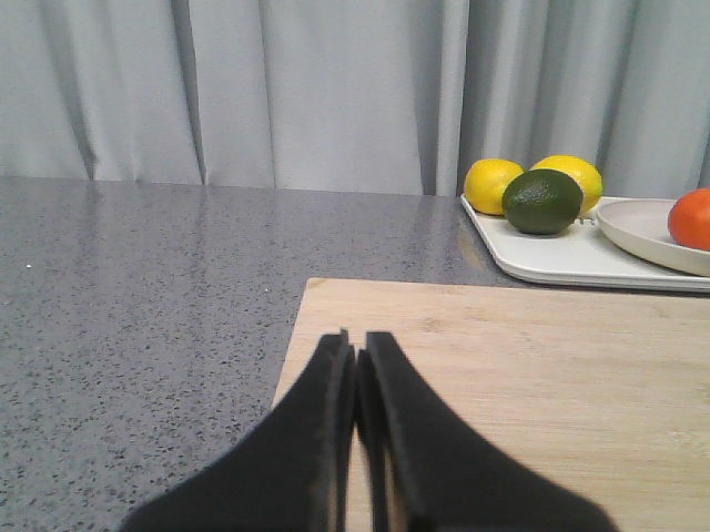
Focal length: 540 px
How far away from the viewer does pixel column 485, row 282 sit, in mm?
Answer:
435 millimeters
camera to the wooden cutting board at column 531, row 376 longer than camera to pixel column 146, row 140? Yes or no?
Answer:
no
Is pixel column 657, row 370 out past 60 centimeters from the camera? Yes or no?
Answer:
no
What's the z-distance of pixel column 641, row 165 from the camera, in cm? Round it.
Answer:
72 centimeters
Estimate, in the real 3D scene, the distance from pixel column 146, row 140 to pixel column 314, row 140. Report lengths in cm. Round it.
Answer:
20 centimeters
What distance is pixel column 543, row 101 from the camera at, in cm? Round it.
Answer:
71 centimeters
